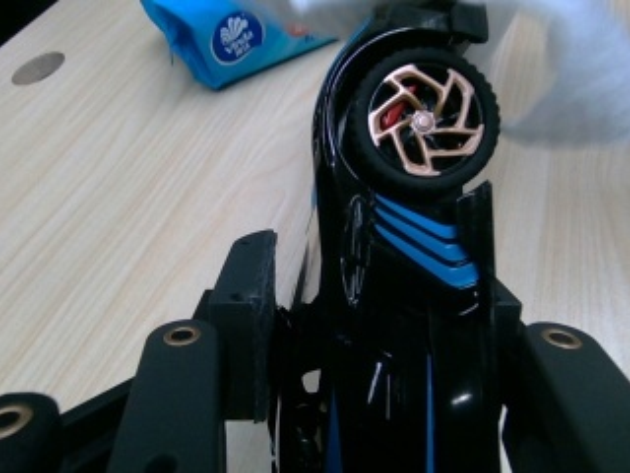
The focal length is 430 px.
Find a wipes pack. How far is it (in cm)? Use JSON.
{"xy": [227, 40], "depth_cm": 26.6}
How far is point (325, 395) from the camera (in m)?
0.078
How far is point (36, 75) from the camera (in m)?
0.370
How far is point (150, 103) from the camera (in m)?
0.306
